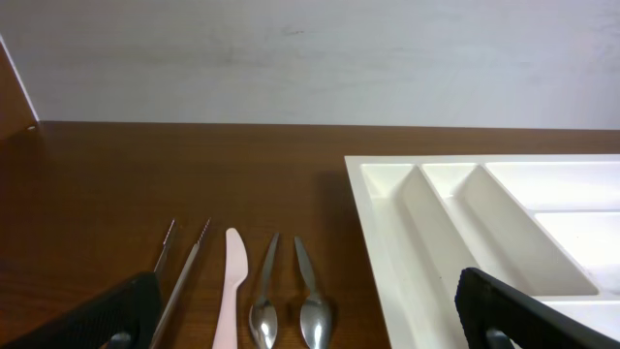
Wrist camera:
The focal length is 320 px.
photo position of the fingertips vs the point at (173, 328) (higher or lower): higher
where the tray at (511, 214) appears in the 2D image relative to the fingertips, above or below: above
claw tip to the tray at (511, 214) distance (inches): 13.0
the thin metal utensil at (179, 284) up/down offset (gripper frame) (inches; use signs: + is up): -6.0
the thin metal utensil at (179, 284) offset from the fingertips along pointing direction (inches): 5.9
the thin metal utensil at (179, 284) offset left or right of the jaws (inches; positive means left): 4.9
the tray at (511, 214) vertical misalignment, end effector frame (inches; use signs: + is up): -4.6
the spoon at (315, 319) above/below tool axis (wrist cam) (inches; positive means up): -5.7
